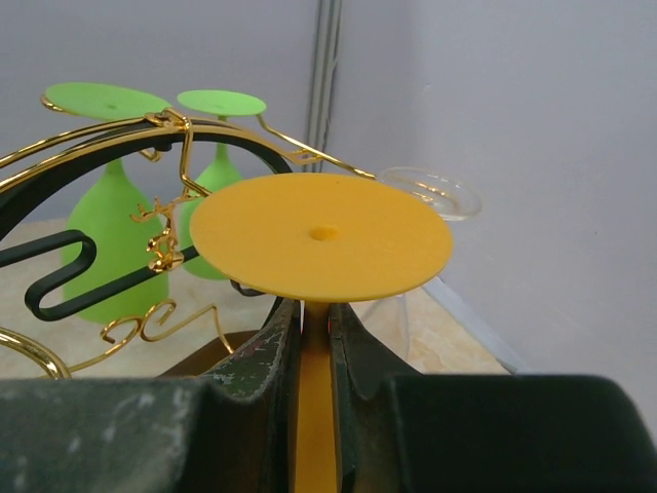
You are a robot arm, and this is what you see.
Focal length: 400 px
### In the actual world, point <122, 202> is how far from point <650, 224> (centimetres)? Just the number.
44.6

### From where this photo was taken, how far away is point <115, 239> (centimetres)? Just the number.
29.3

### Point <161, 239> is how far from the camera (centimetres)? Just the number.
23.8

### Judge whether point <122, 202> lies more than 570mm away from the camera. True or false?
False

